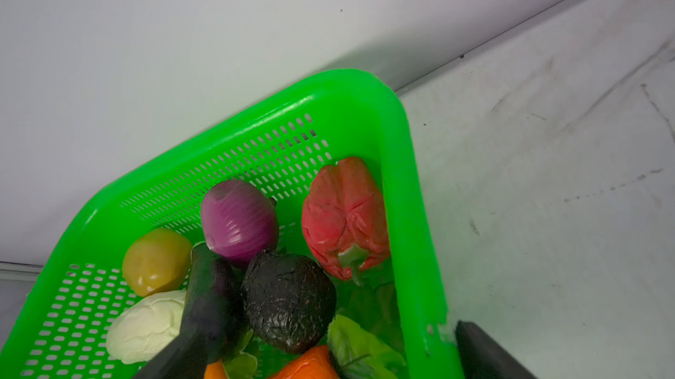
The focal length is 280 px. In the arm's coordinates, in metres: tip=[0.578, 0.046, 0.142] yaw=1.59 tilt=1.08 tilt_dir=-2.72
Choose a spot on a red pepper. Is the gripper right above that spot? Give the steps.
Red pepper: pixel (343, 215)
Spot straight below the gripper: (430, 336)
Error right in the image ≈ -0.020 m
Error up in the image ≈ 0.062 m
Image right, in the arm's axes = (cos(yaw), sin(yaw)) = (cos(1.59), sin(1.59)) = (-0.019, 1.000)
Image up, in the arm's axes = (-sin(yaw), cos(yaw)) = (-1.000, -0.019)
Move = error right · image right + error up · image up = -0.020 · (-0.019, 1.000) + 0.062 · (-1.000, -0.019) = (-0.062, -0.021) m
New position = tip + move = (0.578, 0.046) + (-0.062, -0.021) = (0.516, 0.025) m
Length of the move = √((-0.062)² + (-0.021)²) = 0.065 m
Lined up (within 0.02 m)? 0.065 ≥ 0.02, so no
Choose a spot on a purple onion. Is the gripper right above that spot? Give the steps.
Purple onion: pixel (239, 224)
Spot straight below the gripper: (430, 336)
Error right in the image ≈ -0.102 m
Error up in the image ≈ 0.070 m
Image right, in the arm's axes = (cos(yaw), sin(yaw)) = (cos(1.59), sin(1.59)) = (-0.019, 1.000)
Image up, in the arm's axes = (-sin(yaw), cos(yaw)) = (-1.000, -0.019)
Move = error right · image right + error up · image up = -0.102 · (-0.019, 1.000) + 0.070 · (-1.000, -0.019) = (-0.068, -0.103) m
New position = tip + move = (0.578, 0.046) + (-0.068, -0.103) = (0.510, -0.057) m
Length of the move = √((-0.068)² + (-0.103)²) = 0.123 m
Lined up (within 0.02 m)? 0.123 ≥ 0.02, so no
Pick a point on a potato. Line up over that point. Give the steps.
Potato: pixel (155, 266)
Spot straight below the gripper: (430, 336)
Error right in the image ≈ -0.235 m
Error up in the image ≈ 0.059 m
Image right, in the arm's axes = (cos(yaw), sin(yaw)) = (cos(1.59), sin(1.59)) = (-0.019, 1.000)
Image up, in the arm's axes = (-sin(yaw), cos(yaw)) = (-1.000, -0.019)
Move = error right · image right + error up · image up = -0.235 · (-0.019, 1.000) + 0.059 · (-1.000, -0.019) = (-0.055, -0.236) m
New position = tip + move = (0.578, 0.046) + (-0.055, -0.236) = (0.523, -0.190) m
Length of the move = √((-0.055)² + (-0.236)²) = 0.242 m
Already lined up (within 0.02 m)? 0.242 ≥ 0.02, so no
